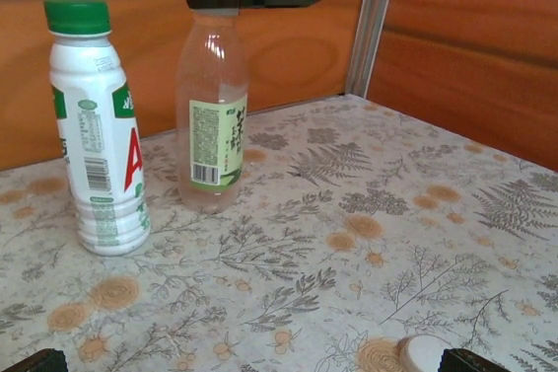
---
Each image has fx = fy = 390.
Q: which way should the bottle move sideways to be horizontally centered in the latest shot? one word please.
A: right
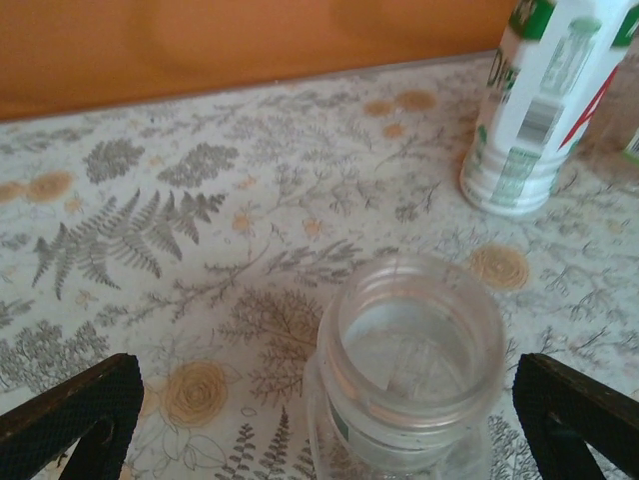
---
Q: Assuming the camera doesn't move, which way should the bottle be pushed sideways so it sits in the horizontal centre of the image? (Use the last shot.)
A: left
